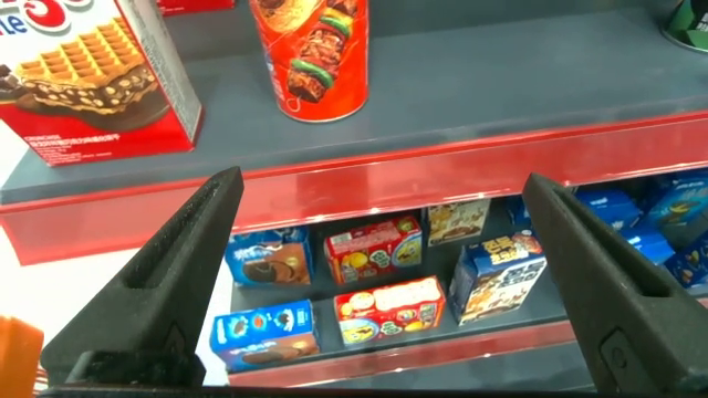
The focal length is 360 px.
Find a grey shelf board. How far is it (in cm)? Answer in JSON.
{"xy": [576, 67], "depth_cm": 27.2}
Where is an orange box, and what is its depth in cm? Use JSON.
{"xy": [384, 311], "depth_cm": 48.8}
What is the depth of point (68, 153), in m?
0.226
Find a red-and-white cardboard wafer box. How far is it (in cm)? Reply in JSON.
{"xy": [100, 101], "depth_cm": 20.3}
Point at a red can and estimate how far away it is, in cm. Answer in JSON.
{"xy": [313, 31], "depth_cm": 20.4}
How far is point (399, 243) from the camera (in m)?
0.558
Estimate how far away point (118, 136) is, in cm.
22.2
